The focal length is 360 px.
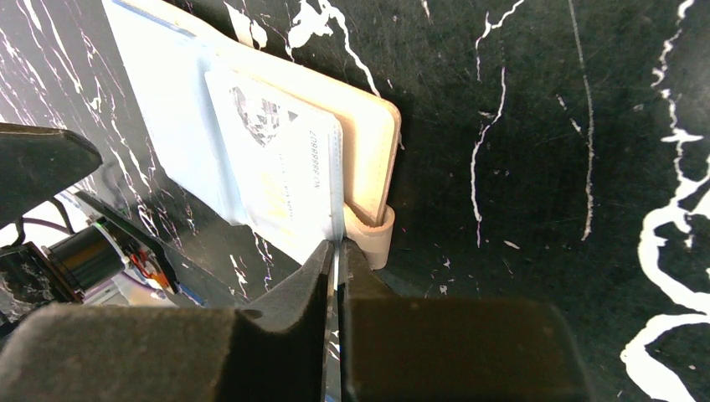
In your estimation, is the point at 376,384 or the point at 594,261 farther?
the point at 594,261

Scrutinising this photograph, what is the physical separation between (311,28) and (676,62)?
0.09 m

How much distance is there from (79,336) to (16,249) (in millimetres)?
434

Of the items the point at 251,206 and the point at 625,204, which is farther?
the point at 251,206

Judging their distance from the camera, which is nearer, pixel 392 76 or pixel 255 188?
pixel 392 76

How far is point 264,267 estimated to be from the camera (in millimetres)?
220

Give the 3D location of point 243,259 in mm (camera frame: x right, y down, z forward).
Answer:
(-73, 35, 235)

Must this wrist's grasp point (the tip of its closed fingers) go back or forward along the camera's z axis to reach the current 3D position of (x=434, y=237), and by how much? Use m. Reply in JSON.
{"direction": "back", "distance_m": 0.026}

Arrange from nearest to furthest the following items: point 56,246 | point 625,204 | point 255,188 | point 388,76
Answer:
point 625,204, point 388,76, point 255,188, point 56,246

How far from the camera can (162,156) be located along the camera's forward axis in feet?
0.68

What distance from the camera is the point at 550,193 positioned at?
91 mm

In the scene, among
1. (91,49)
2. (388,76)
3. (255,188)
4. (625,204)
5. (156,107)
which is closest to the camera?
(625,204)

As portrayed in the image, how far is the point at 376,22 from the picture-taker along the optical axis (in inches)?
3.79

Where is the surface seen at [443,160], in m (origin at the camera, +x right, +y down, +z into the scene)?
(0.026, -0.013, 0.106)

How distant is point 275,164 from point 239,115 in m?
0.02

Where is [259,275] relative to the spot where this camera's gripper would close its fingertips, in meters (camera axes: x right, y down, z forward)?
(-0.053, 0.028, 0.083)

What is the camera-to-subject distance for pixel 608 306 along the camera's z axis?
0.10 meters

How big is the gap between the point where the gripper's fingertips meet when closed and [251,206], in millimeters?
49

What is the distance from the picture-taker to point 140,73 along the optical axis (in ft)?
0.56

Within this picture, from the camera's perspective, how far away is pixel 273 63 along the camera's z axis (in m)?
0.12

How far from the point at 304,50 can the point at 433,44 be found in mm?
45

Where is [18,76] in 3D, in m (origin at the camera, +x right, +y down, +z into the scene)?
(-0.323, -0.122, 0.344)

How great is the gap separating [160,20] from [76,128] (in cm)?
23.6

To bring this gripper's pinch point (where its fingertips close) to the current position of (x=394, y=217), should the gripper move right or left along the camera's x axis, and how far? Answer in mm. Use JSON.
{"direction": "right", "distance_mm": 21}

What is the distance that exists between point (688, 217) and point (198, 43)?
6.14 inches

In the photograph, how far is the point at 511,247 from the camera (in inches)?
4.21

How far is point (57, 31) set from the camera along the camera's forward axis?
231mm
